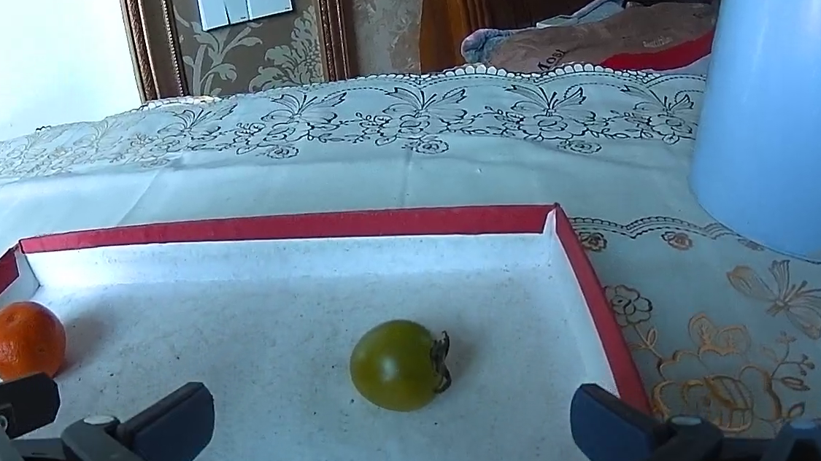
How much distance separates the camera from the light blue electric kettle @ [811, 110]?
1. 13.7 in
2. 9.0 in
2. 9.0 in
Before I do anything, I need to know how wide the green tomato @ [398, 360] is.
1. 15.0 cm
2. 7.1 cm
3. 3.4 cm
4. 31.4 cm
3. 3.4 cm
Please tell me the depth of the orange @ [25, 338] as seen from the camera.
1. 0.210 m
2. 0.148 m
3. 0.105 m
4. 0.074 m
1. 0.210 m
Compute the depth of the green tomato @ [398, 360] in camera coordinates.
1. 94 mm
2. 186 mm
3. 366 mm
2. 186 mm
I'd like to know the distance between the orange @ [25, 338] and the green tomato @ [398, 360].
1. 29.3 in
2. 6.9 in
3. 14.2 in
2. 6.9 in
